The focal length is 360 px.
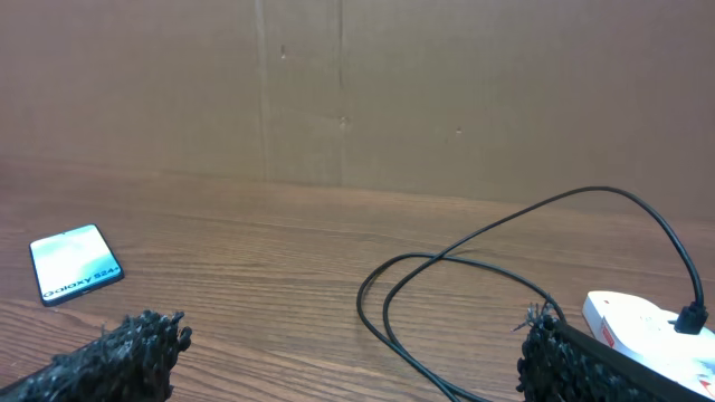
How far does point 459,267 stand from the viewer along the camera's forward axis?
0.440 m

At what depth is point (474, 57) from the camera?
539mm

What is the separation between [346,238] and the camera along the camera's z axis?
0.504 meters

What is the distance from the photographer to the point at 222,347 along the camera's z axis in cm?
32.8

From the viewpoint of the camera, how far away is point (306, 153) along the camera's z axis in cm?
66.0

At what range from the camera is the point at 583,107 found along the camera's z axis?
53.0 centimetres

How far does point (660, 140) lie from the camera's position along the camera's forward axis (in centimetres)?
52.3

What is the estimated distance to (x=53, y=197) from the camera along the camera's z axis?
62.9 cm

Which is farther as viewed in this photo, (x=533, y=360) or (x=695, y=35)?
(x=695, y=35)

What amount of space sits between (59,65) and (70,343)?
0.634 metres

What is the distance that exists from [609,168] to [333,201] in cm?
43.5

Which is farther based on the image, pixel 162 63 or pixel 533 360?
pixel 162 63

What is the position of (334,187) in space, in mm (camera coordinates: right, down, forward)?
(-36, -23, 666)

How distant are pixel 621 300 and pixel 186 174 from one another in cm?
72.4

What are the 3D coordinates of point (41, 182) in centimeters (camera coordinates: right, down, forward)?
(-60.4, -3.3, 69.4)

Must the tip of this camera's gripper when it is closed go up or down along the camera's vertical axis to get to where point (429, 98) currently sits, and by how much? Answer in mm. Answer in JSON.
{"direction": "up", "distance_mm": 195}

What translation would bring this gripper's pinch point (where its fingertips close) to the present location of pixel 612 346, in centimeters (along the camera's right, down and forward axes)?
(20.2, 8.0, 18.6)

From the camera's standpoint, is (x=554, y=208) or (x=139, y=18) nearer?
(x=554, y=208)

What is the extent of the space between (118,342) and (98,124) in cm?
84.2

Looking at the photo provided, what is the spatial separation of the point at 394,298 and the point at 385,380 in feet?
0.337

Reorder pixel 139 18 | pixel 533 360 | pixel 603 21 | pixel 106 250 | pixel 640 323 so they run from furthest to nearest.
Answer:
pixel 139 18, pixel 603 21, pixel 106 250, pixel 640 323, pixel 533 360

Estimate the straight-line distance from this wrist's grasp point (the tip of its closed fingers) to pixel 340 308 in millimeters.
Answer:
291

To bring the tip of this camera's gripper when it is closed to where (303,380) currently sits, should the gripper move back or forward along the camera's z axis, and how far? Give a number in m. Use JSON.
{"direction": "forward", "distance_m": 0.203}

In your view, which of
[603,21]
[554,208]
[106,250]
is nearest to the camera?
[106,250]

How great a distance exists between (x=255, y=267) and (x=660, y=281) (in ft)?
1.554

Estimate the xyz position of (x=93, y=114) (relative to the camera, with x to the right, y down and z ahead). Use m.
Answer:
(-0.534, -0.174, 0.735)

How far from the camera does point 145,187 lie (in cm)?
66.9
